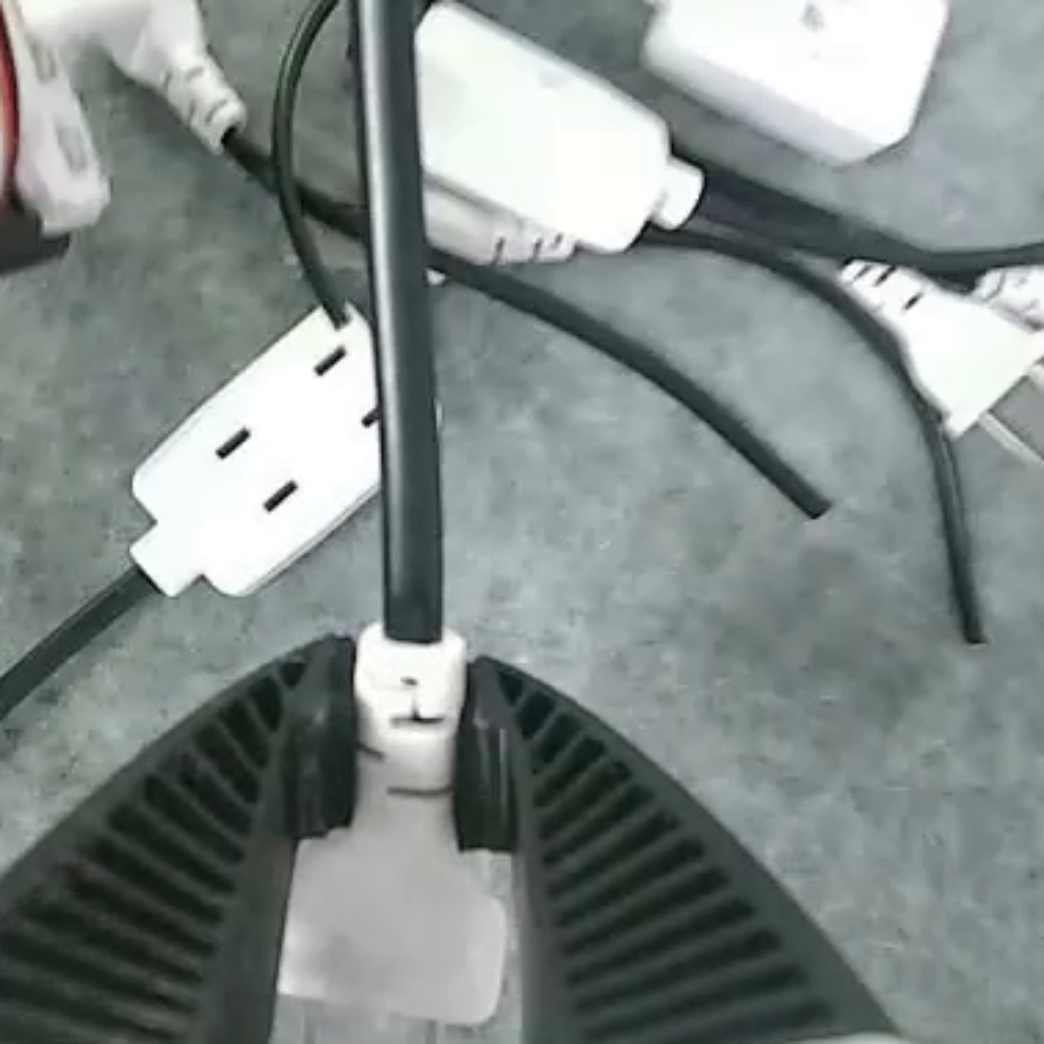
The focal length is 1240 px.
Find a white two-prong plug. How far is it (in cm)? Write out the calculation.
Position in the image: (973, 354)
Edges: (942, 409), (986, 305)
Apparent size = sqrt((986 - 942)^2 + (409 - 305)^2) = 113 px
Physical size: about 2.1 cm
Depth = focal length * physical size / apparent size = 1240 * 2.1 / 113 = 23.0 cm
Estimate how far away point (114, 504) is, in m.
0.229
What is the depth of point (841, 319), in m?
0.247
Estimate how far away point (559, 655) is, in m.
0.236
